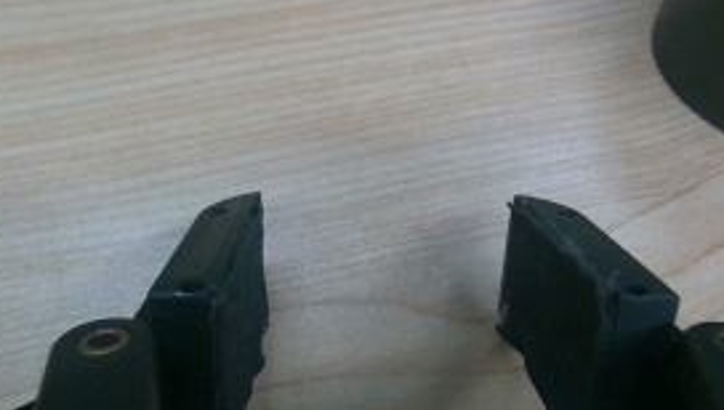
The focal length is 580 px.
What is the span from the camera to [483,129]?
131mm

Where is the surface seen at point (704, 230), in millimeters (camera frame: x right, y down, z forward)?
(71, 5, 124)

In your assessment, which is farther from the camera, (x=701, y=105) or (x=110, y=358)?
(x=701, y=105)

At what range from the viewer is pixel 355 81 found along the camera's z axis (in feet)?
0.443

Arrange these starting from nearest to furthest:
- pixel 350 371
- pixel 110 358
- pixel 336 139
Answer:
pixel 110 358, pixel 350 371, pixel 336 139

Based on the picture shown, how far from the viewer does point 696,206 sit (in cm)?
12.6

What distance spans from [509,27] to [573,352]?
96mm

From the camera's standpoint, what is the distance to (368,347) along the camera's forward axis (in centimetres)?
10.7

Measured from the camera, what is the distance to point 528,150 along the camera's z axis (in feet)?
0.425

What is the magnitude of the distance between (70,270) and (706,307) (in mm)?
125

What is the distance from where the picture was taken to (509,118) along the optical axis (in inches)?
5.25

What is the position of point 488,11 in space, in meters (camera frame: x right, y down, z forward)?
(0.031, -0.048, 0.148)

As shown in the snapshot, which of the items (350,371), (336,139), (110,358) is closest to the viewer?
(110,358)

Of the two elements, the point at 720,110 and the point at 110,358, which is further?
the point at 720,110

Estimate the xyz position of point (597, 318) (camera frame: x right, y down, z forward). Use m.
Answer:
(0.028, 0.013, 0.069)

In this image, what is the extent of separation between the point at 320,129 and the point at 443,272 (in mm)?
41

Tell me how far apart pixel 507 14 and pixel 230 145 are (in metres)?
0.077

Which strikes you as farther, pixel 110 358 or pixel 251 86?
pixel 251 86

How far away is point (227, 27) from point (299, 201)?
0.166 feet

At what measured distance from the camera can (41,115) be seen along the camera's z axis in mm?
125

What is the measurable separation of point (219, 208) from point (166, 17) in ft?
0.238

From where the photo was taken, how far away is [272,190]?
0.120 meters

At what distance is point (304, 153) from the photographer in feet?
0.411
